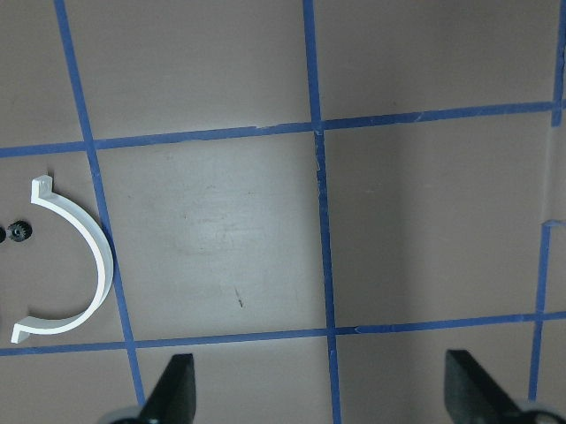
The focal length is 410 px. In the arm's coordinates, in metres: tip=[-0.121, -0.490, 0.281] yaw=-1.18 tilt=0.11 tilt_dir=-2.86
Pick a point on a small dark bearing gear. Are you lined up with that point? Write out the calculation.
Small dark bearing gear: pixel (20, 230)
Spot straight below the gripper: (301, 207)
Error right in the picture ≈ -0.307 m
Error up in the picture ≈ -0.018 m
Picture right, in the arm's axes = (cos(yaw), sin(yaw)) = (cos(-1.18), sin(-1.18)) = (0.381, -0.925)
Picture up, in the arm's axes = (-sin(yaw), cos(yaw)) = (0.925, 0.381)
Move = error right × picture right + error up × picture up = -0.307 × (0.381, -0.925) + (-0.018) × (0.925, 0.381) = (-0.134, 0.277) m
Target = tip + move = (-0.121, -0.490) + (-0.134, 0.277) = (-0.255, -0.213) m
Length of the move = √((-0.134)² + 0.277²) = 0.308 m
Lined up (within 0.02 m)? 0.308 ≥ 0.02, so no
